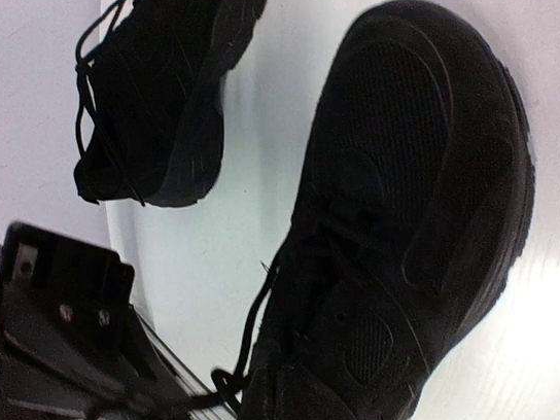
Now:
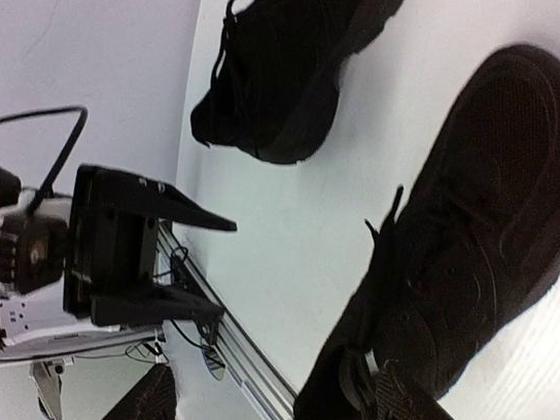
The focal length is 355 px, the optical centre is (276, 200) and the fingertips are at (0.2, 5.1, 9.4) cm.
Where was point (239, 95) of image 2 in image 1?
[107, 144]
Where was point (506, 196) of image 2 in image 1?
[398, 205]
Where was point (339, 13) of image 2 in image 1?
[194, 31]
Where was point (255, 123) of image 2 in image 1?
[133, 169]
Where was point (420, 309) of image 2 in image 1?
[313, 367]
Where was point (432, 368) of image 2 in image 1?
out of view
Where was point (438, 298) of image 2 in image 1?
[333, 350]
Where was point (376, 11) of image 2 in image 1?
[237, 19]
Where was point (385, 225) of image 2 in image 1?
[274, 260]
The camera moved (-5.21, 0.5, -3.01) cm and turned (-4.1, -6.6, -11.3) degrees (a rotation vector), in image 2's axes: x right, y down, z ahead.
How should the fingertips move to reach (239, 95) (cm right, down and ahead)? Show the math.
Match in image 1: (107, 144)
Lens distortion: too large to triangulate
Depth ≈ 27.0 cm
Right of the camera ≈ -2.9 cm
Down from the camera ≈ -8.3 cm
From the fingertips = (right, down, depth) - fingertips = (-2.9, -8.3, 27.0) - (0.2, 5.1, 9.4) = (-3.1, -13.4, 17.6) cm
If I closed now, would that point be between the fingertips? no
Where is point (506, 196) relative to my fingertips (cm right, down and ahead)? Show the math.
Match in image 1: (398, 205)
Lens distortion: too large to triangulate
Depth ≈ 13.8 cm
Right of the camera ≈ 10.5 cm
Down from the camera ≈ -0.2 cm
From the fingertips = (right, down, depth) - fingertips = (10.5, -0.2, 13.8) - (0.2, 5.1, 9.4) = (10.3, -5.3, 4.4) cm
If I closed now, would that point be between the fingertips? no
